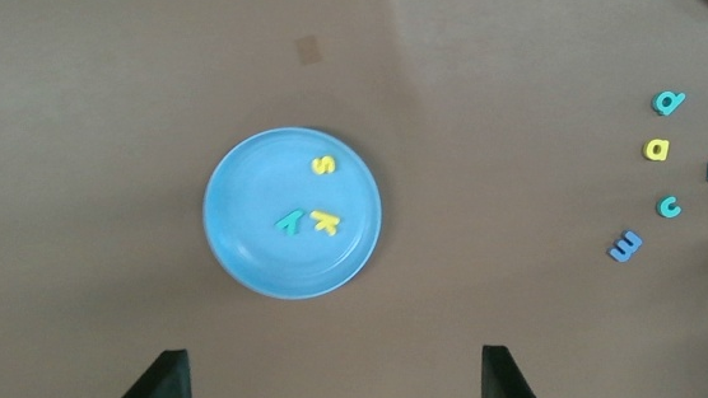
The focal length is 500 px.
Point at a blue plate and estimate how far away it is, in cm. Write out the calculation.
Position in the image: (293, 210)
Edge pixels: (204, 212), (381, 212)
Span in the image = 381 - 204 = 177 px
Actual span ≈ 19.9 cm
Depth = focal length * actual span / span in the image = 500 * 19.9 / 177 = 56.2 cm
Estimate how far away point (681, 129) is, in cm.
57.4
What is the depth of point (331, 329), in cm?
60.3
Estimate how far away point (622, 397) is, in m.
0.624
